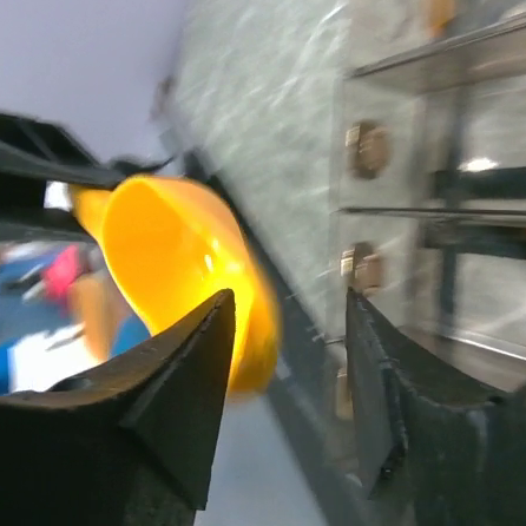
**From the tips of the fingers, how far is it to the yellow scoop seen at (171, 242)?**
Looks like 7.9cm.

